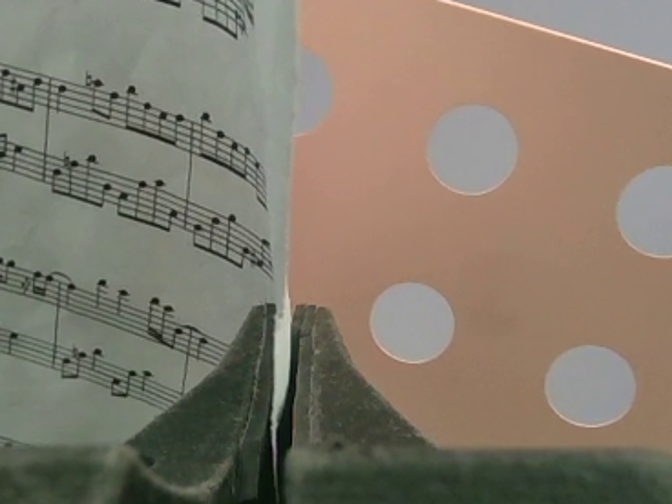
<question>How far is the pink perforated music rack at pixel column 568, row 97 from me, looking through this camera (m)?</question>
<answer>0.153 metres</answer>
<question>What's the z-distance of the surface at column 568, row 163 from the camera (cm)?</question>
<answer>15.6 centimetres</answer>
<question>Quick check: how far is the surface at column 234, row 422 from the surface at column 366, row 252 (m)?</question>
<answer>0.087 metres</answer>
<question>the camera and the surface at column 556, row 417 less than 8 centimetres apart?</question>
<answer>no</answer>
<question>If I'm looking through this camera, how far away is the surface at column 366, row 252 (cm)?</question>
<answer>16.9 centimetres</answer>
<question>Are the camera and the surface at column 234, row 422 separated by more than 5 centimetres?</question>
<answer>yes</answer>
